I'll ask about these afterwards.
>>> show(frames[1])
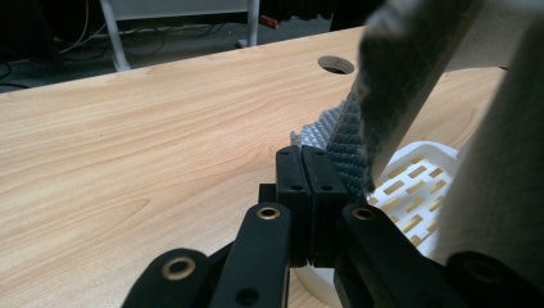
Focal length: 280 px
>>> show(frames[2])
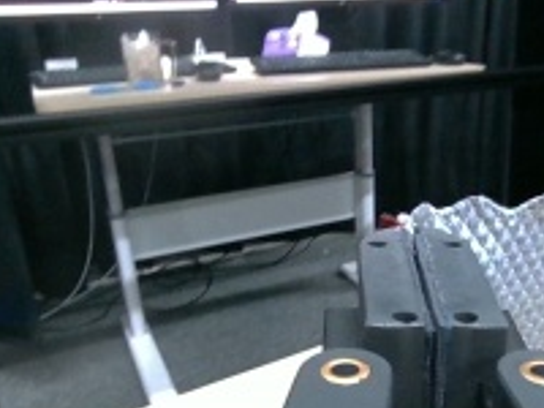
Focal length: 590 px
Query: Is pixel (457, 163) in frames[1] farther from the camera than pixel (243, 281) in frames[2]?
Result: No
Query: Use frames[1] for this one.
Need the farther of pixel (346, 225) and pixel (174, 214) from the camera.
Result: pixel (174, 214)
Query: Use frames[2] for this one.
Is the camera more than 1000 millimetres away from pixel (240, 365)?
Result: Yes
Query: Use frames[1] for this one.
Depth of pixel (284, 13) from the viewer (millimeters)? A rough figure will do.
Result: 2077
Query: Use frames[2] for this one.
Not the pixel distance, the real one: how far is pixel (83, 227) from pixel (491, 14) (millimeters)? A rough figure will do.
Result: 1484
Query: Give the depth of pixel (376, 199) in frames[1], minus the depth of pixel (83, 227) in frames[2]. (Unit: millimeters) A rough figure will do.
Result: -1656
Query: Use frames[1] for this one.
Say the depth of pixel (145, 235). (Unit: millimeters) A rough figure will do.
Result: 174
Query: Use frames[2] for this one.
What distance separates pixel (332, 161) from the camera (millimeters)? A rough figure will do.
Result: 2116
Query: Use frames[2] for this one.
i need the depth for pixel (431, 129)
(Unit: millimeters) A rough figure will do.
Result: 2221
